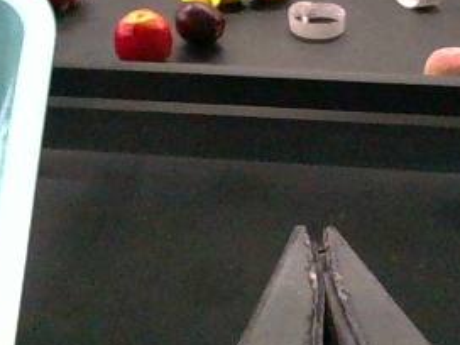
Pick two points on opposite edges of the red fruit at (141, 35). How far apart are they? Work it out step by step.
True size ≈ 8.9 cm
Endpoints: (115, 35), (171, 35)
Size in pixels = 171 - 115 = 56 px
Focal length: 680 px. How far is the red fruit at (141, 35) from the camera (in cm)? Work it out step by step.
Depth = focal length × true size / size in pixels = 680 × 8.9 / 56 = 108.1 cm
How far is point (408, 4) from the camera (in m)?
1.253
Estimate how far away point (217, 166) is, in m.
0.845
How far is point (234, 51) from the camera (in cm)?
111.9
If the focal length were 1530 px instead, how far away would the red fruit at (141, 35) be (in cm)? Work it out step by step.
Depth = focal length × true size / size in pixels = 1530 × 8.9 / 56 = 243.2 cm
